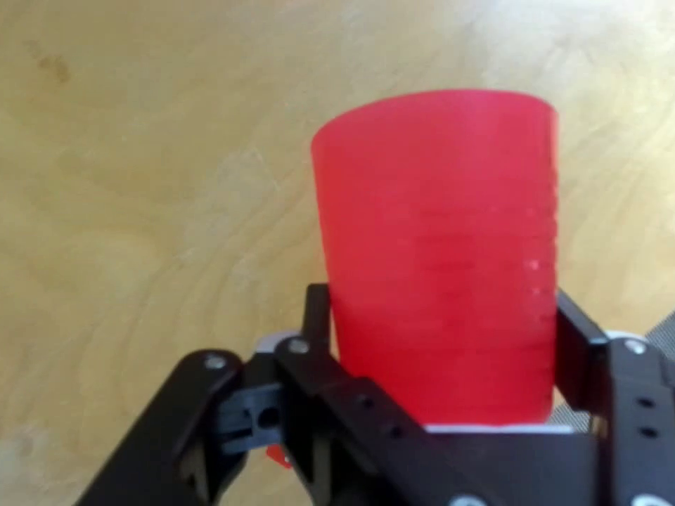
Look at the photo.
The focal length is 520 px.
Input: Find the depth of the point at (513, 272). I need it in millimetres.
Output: 127 millimetres
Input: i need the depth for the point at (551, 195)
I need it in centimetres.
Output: 13.4 centimetres
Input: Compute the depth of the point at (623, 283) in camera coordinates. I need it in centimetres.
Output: 27.3 centimetres
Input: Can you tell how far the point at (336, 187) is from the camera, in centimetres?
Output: 13.7 centimetres
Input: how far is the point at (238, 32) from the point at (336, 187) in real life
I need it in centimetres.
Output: 17.6 centimetres
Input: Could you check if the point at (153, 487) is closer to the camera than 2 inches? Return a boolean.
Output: false
